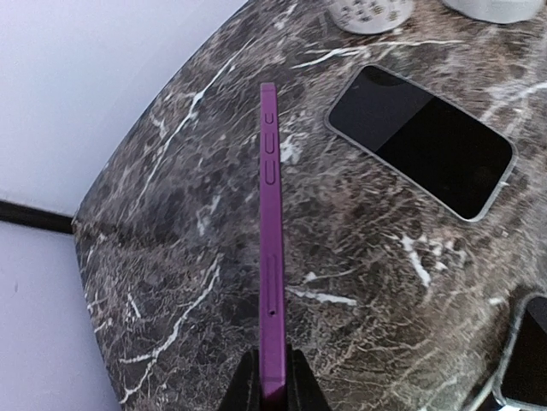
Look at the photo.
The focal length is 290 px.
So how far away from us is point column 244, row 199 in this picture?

27.4 cm

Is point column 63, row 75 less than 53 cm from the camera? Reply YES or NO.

YES

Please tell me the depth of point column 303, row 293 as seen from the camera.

22.4 cm

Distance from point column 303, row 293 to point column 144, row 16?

40.3 cm

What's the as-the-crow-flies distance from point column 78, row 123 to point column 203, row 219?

29.9 cm

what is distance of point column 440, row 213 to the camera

18.3 cm

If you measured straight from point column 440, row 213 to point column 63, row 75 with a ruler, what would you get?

48.2 cm

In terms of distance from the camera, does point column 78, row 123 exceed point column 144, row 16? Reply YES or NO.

YES

